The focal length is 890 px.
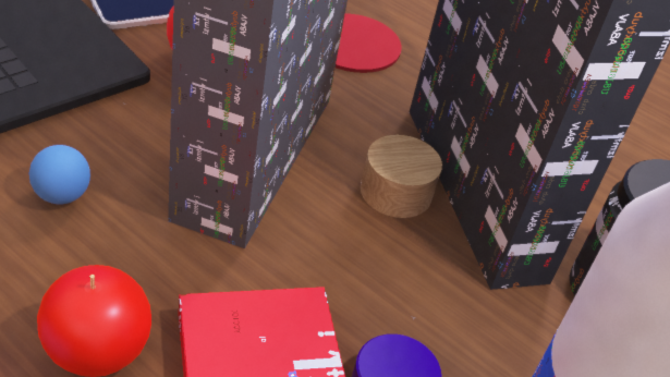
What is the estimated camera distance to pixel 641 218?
0.353 metres

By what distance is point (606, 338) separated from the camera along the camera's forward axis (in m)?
0.363

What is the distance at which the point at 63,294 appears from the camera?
51.1cm

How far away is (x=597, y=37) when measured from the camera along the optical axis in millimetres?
497

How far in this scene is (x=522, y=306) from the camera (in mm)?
639

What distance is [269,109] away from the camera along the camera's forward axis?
0.572 m

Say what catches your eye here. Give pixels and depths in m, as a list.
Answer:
- ball (59,174): 0.614 m
- coaster (366,45): 0.842 m

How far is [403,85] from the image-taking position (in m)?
0.811

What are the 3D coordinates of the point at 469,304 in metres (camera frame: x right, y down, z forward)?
(0.095, 0.082, 0.633)

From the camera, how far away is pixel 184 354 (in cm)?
53.9

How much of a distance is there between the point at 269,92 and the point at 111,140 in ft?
0.656

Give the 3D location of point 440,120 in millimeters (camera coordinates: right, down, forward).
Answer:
(84, -55, 716)
